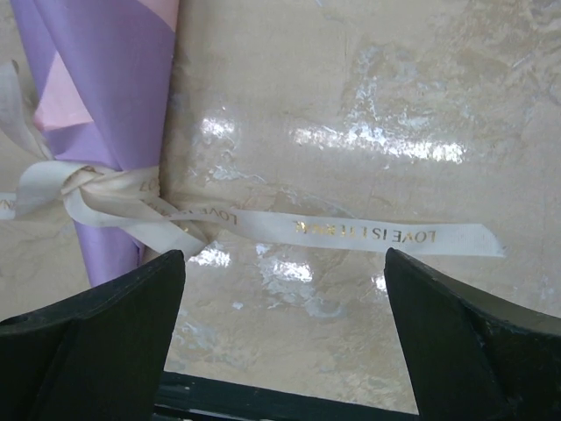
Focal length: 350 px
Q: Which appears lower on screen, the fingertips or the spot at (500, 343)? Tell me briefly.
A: The spot at (500, 343) is lower in the image.
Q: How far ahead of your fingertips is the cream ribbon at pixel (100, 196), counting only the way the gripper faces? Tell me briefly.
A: Close to 0.082 m.
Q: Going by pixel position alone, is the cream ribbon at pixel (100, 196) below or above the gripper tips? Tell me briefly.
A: The cream ribbon at pixel (100, 196) appears above the gripper tips in the picture.
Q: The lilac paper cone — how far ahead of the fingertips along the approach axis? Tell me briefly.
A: 0.131 m along the approach axis.
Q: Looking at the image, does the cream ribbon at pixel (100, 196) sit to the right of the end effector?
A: no
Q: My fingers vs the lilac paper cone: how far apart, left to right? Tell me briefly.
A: From here, 0.116 m to the left.
